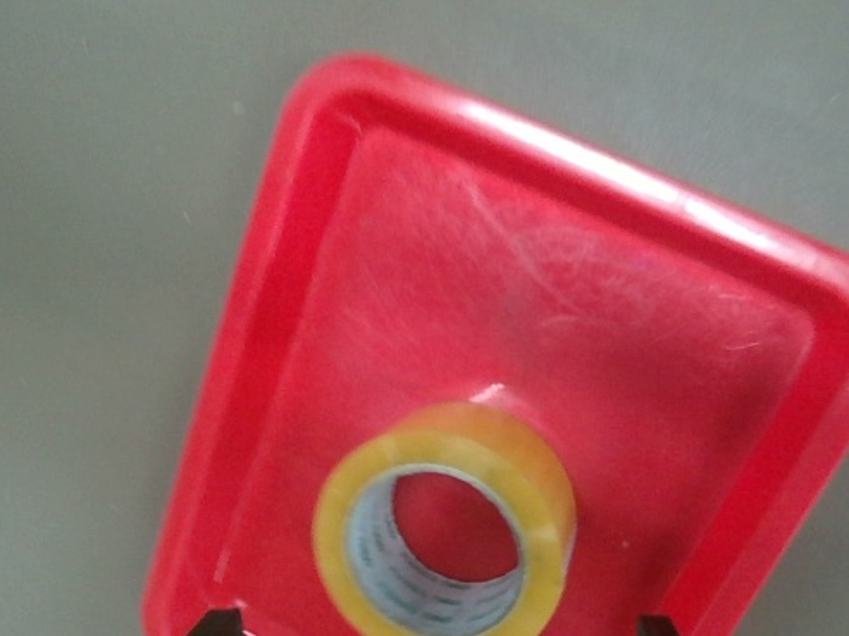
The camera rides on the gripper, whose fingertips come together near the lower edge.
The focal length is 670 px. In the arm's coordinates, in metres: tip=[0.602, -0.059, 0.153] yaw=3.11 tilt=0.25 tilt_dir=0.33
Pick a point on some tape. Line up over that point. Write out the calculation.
Tape: pixel (531, 476)
Where the gripper would land: (523, 483)
Offset right in the image ≈ 0.003 m
Offset up in the image ≈ 0.001 m
Image right, in the arm's axes = (cos(yaw), sin(yaw)) = (cos(3.11), sin(3.11)) = (-1.000, 0.032)
Image up, in the arm's axes = (-sin(yaw), cos(yaw)) = (-0.032, -1.000)
Move = offset right × image right + offset up × image up = 0.003 × (-1.000, 0.032) + 0.001 × (-0.032, -1.000) = (-0.003, -0.001) m
Goal = tip + move = (0.602, -0.059) + (-0.003, -0.001) = (0.599, -0.060) m
Length of the move = √((-0.003)² + (-0.001)²) = 0.003 m
Lined up already (within 0.02 m)? 0.003 < 0.02, so yes
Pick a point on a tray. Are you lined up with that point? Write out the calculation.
Tray: pixel (624, 316)
Where the gripper would land: (523, 483)
Offset right in the image ≈ 0.036 m
Offset up in the image ≈ 0.062 m
Image right, in the arm's axes = (cos(yaw), sin(yaw)) = (cos(3.11), sin(3.11)) = (-1.000, 0.032)
Image up, in the arm's axes = (-sin(yaw), cos(yaw)) = (-0.032, -1.000)
Move = offset right × image right + offset up × image up = 0.036 × (-1.000, 0.032) + 0.062 × (-0.032, -1.000) = (-0.038, -0.061) m
Goal = tip + move = (0.602, -0.059) + (-0.038, -0.061) = (0.564, -0.120) m
Length of the move = √((-0.038)² + (-0.061)²) = 0.072 m
Lined up (within 0.02 m)? 0.072 ≥ 0.02, so no
